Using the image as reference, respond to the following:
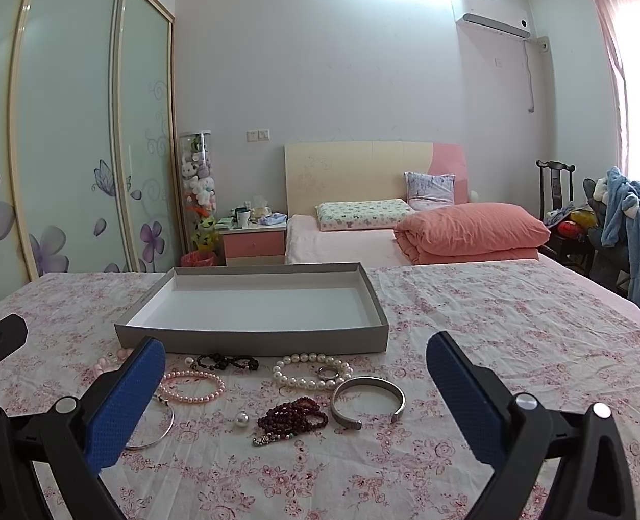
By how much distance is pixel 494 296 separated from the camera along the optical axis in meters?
0.44

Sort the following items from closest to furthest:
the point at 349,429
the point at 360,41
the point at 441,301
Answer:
the point at 349,429 → the point at 441,301 → the point at 360,41

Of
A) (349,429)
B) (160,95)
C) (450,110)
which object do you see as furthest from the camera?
(450,110)

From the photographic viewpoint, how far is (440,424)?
22.7 cm

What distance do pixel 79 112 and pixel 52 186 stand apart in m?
0.42

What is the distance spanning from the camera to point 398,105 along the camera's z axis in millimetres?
2241

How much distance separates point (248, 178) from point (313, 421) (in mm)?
2294

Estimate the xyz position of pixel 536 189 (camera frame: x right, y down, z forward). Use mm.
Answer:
(2161, -660, 2523)

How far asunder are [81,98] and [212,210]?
4.320ft

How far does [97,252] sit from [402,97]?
7.770ft

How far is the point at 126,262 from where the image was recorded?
1.55 meters

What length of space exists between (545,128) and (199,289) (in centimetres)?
336.9

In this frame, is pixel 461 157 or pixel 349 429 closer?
pixel 349 429

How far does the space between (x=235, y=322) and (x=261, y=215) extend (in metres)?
1.93

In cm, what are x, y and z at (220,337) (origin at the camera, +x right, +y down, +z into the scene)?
(-10.6, 8.4, 32.1)

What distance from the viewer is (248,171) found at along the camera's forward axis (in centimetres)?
232.0

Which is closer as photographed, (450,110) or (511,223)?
(511,223)

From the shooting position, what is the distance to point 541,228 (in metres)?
1.22

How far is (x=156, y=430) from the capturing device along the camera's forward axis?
0.22m

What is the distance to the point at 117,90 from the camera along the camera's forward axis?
1.27 m

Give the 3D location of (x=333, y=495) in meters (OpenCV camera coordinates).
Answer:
(0.012, 0.162, 0.172)

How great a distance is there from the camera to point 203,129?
219.2cm

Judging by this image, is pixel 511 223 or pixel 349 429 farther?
pixel 511 223
